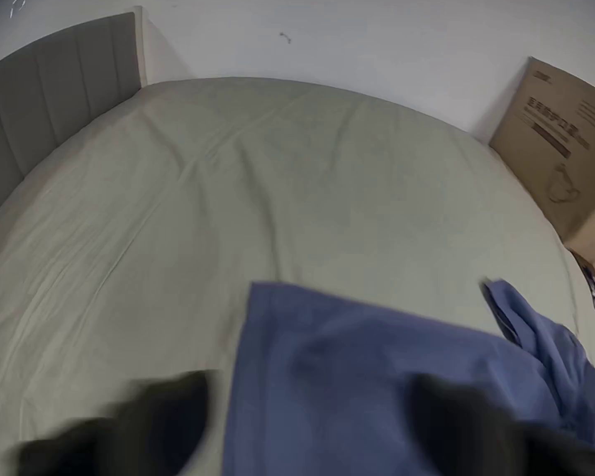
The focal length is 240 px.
which is deeper the surface at x=464, y=134 or the surface at x=335, y=379
The surface at x=464, y=134
Is the distance from the camera to the surface at x=169, y=230 greater than the distance to the surface at x=274, y=160?
No
Of the surface at x=301, y=438 and the surface at x=304, y=87, which sits deeper in the scene?
The surface at x=304, y=87
What's the distance to the surface at x=355, y=423 from the camera position (millimeters)?
About 129 millimeters
